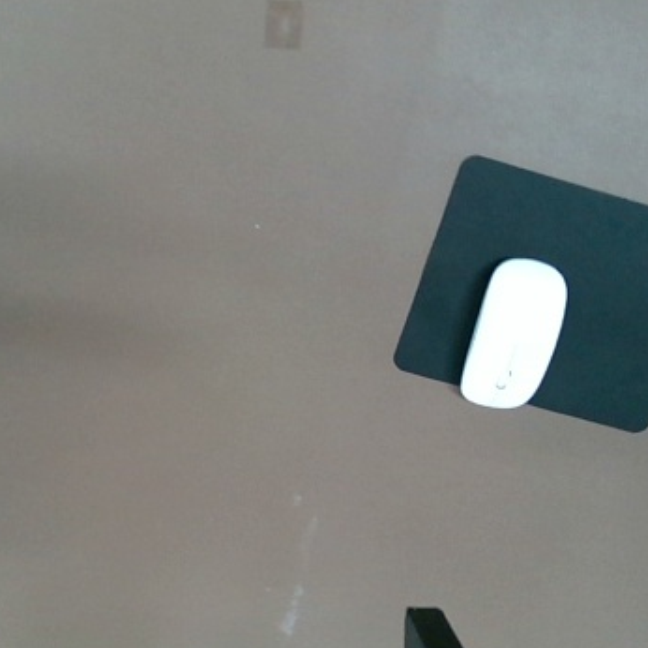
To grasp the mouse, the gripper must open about 6.0 centimeters.
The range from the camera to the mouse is 51.5 centimeters.
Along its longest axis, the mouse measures 10.9 centimeters.
